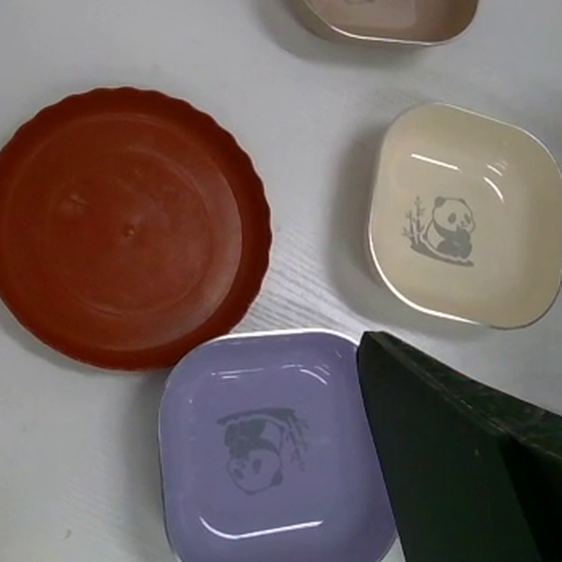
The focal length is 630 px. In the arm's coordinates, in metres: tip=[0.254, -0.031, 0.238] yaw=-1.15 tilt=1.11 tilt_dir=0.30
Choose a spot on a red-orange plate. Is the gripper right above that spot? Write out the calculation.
Red-orange plate: pixel (128, 239)
Spot straight below the gripper: (99, 384)
Gap right in the picture ≈ 0.015 m
Gap up in the picture ≈ 0.087 m
Picture right, in the arm's axes = (cos(yaw), sin(yaw)) = (cos(-1.15), sin(-1.15)) = (0.408, -0.913)
Picture up, in the arm's axes = (-sin(yaw), cos(yaw)) = (0.913, 0.408)
Move = gap right * picture right + gap up * picture up = 0.015 * (0.408, -0.913) + 0.087 * (0.913, 0.408) = (0.086, 0.022) m
Target = tip + move = (0.254, -0.031) + (0.086, 0.022) = (0.340, -0.009) m
Length of the move = sqrt(0.086^2 + 0.022^2) = 0.089 m
Lined up (within 0.02 m)? 0.089 >= 0.02, so no
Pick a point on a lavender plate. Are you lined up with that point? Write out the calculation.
Lavender plate: pixel (274, 490)
Spot straight below the gripper: (99, 384)
Gap right in the picture ≈ 0.106 m
Gap up in the picture ≈ -0.064 m
Picture right, in the arm's axes = (cos(yaw), sin(yaw)) = (cos(-1.15), sin(-1.15)) = (0.408, -0.913)
Picture up, in the arm's axes = (-sin(yaw), cos(yaw)) = (0.913, 0.408)
Move = gap right * picture right + gap up * picture up = 0.106 * (0.408, -0.913) + (-0.064) * (0.913, 0.408) = (-0.015, -0.123) m
Target = tip + move = (0.254, -0.031) + (-0.015, -0.123) = (0.239, -0.154) m
Length of the move = sqrt((-0.015)^2 + (-0.123)^2) = 0.124 m
Lined up (within 0.02 m)? 0.124 >= 0.02, so no
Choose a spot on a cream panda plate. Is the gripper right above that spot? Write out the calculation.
Cream panda plate: pixel (469, 196)
Spot straight below the gripper: (99, 384)
Gap right in the picture ≈ 0.259 m
Gap up in the picture ≈ 0.132 m
Picture right, in the arm's axes = (cos(yaw), sin(yaw)) = (cos(-1.15), sin(-1.15)) = (0.408, -0.913)
Picture up, in the arm's axes = (-sin(yaw), cos(yaw)) = (0.913, 0.408)
Move = gap right * picture right + gap up * picture up = 0.259 * (0.408, -0.913) + 0.132 * (0.913, 0.408) = (0.226, -0.183) m
Target = tip + move = (0.254, -0.031) + (0.226, -0.183) = (0.480, -0.214) m
Length of the move = sqrt(0.226^2 + (-0.183)^2) = 0.291 m
Lined up (within 0.02 m)? 0.291 >= 0.02, so no
